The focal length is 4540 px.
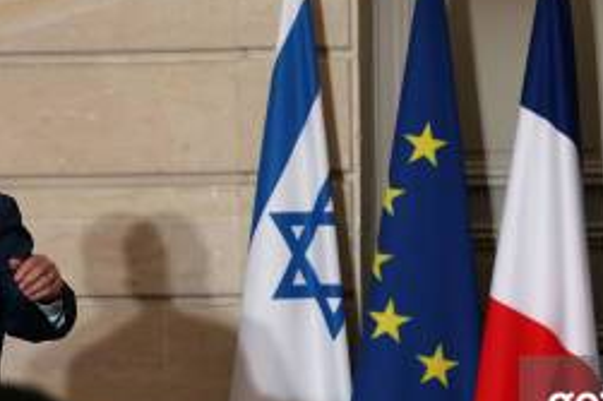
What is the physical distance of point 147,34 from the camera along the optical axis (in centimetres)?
1477

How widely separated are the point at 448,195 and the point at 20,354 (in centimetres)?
153

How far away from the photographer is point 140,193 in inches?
580

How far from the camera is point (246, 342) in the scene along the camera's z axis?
1417 cm

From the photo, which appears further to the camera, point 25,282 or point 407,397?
point 407,397

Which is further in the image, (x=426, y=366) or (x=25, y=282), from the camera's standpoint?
(x=426, y=366)

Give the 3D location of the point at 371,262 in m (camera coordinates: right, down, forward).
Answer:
(0.23, 0.20, 14.77)

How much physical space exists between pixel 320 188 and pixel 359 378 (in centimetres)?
62

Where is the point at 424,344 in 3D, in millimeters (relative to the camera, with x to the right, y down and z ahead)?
(381, 448, 14100)

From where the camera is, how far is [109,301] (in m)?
14.7

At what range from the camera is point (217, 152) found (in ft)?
48.2

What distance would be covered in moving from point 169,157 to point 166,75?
26 centimetres

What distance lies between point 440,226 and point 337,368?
1.80 ft

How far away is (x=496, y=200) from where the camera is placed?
15.0 meters

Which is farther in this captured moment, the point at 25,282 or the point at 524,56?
the point at 524,56

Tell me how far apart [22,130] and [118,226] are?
452 mm

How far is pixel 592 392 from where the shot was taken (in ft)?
44.5

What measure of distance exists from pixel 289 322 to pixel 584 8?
1574mm

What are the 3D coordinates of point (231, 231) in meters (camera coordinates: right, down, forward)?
(-0.22, 0.10, 14.62)

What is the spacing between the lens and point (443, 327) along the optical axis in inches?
557

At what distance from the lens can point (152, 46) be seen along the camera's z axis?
48.5 ft
